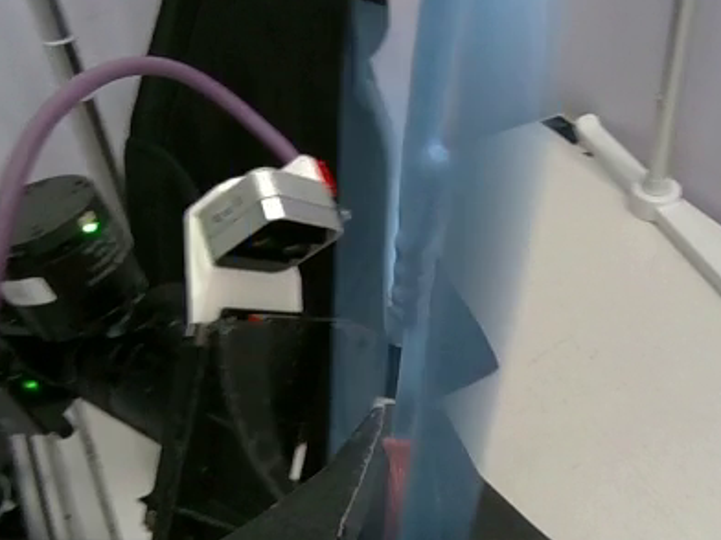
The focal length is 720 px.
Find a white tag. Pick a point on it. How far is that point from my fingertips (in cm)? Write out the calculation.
Where the fingertips would meet: at (409, 427), depth: about 14.9 cm
White tag: at (32, 291), depth: about 29.6 cm
Ahead = object depth - fingertip depth = 29.6 - 14.9 = 14.7 cm
Right of the fingertips: about -16.3 cm
Down from the fingertips: about -4.0 cm
Total distance = sqrt(ahead^2 + right^2 + down^2) = sqrt(14.7^2 + (-16.3)^2 + (-4.0)^2) = 22.3 cm
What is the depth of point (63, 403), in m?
0.37
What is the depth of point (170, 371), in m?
0.31
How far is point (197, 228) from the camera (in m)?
0.28
